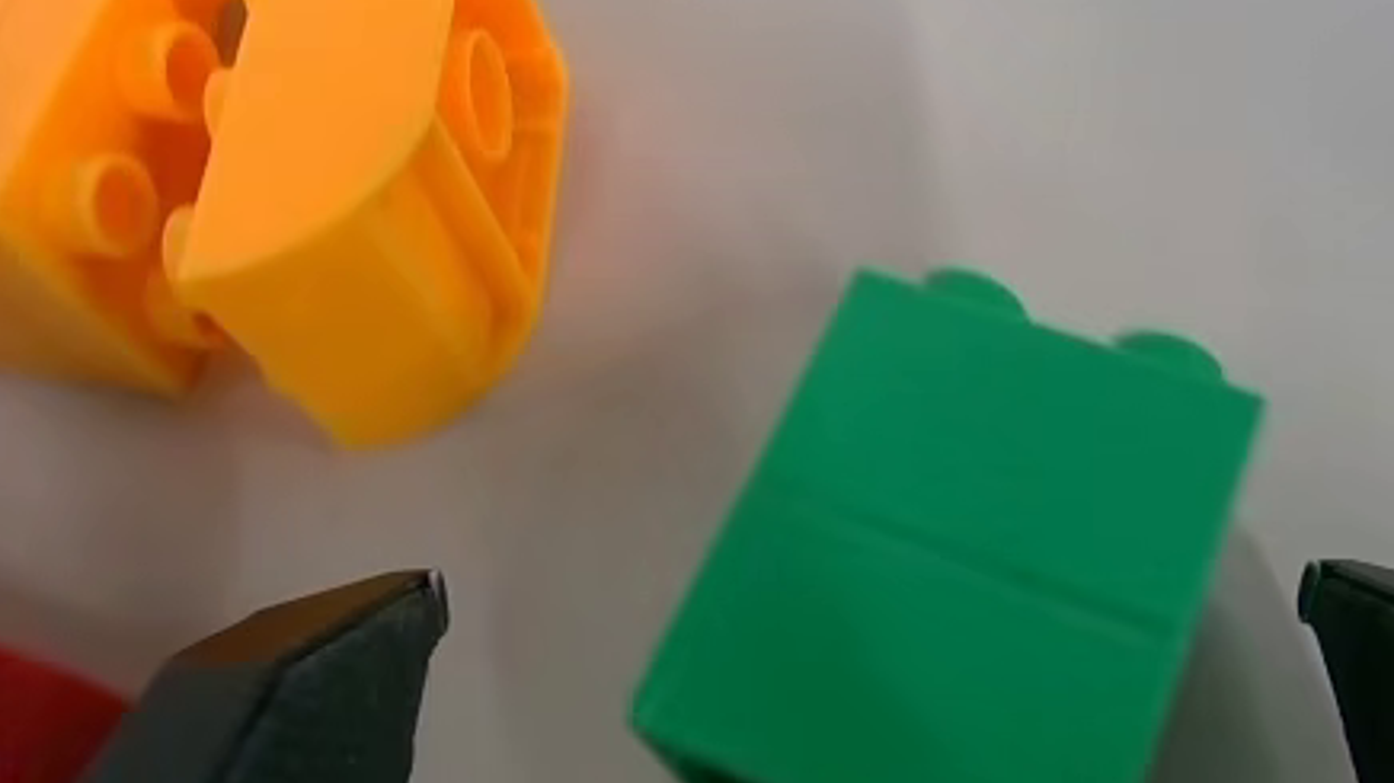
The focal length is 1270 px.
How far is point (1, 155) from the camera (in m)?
0.10
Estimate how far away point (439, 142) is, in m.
0.10
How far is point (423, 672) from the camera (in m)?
0.09
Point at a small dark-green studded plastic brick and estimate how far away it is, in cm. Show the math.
Pixel: (947, 608)
Edges: (749, 481), (1177, 682)
Size in the image = √((1177 − 749)² + (682 − 481)²) = 473 px
Physical size ≈ 3.2 cm
Depth = focal length × physical size ÷ size in the image = 1270 × 3.2 ÷ 473 = 8.6 cm
